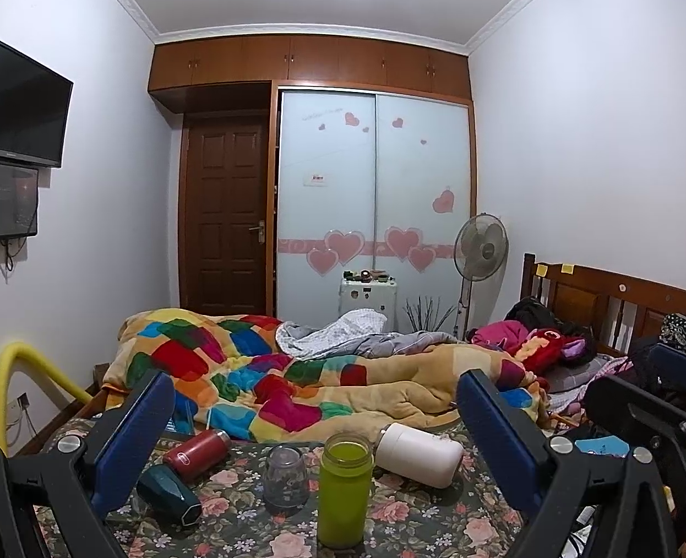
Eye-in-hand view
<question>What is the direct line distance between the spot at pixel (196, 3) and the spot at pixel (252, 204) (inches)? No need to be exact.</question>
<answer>Just about 71 in.</answer>
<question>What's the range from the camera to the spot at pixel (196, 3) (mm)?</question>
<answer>Approximately 1570 mm.</answer>
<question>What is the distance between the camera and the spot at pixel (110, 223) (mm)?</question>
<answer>Around 1781 mm.</answer>
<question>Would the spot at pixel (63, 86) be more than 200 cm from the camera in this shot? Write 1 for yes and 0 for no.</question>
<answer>0</answer>
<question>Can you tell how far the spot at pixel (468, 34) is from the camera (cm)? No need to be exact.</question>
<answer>201 cm, roughly.</answer>
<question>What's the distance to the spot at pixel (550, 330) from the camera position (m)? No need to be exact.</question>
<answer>The camera is 1.18 m from the spot at pixel (550, 330).</answer>
